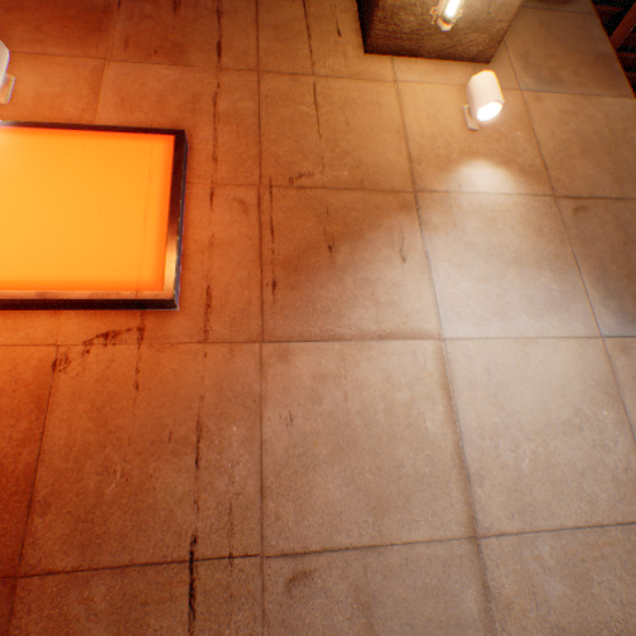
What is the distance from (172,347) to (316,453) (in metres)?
1.35

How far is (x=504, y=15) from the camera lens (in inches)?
171

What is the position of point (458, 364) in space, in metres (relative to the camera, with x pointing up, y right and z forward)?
(-0.38, 1.16, 3.35)

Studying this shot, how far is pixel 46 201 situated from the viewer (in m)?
3.17

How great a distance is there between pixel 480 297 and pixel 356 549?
7.56 feet

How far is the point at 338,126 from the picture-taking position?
13.7 ft

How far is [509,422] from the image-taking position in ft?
10.6

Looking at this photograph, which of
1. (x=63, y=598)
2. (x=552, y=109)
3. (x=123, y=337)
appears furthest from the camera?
(x=552, y=109)

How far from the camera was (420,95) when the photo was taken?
4.51 metres

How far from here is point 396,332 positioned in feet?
11.1

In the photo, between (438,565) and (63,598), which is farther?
(438,565)

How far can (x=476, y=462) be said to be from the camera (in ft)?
10.0

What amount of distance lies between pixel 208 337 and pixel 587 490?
10.3 ft

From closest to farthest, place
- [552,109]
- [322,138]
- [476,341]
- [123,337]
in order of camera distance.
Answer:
[123,337] < [476,341] < [322,138] < [552,109]

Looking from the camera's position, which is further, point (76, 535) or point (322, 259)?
point (322, 259)

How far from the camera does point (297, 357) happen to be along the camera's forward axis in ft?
10.4

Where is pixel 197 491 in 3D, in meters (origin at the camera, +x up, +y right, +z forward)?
(-1.19, -0.82, 2.71)

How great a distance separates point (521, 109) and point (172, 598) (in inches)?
222

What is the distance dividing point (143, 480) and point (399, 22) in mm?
4949

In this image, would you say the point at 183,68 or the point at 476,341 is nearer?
the point at 476,341

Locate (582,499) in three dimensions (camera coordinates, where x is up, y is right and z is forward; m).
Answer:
(-1.38, 2.00, 3.07)

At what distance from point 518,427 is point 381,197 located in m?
2.34

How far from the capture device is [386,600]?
104 inches
